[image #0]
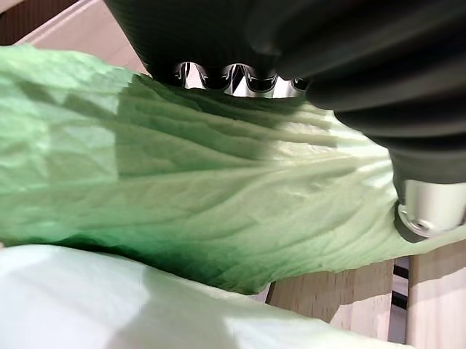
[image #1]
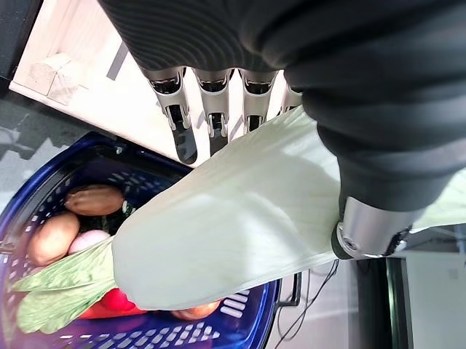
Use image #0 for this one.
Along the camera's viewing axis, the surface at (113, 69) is 102 mm out.
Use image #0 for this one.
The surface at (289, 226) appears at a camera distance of 97 mm.
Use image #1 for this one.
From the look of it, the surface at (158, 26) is 67 mm from the camera.
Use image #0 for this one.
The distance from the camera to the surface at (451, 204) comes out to 81 mm.
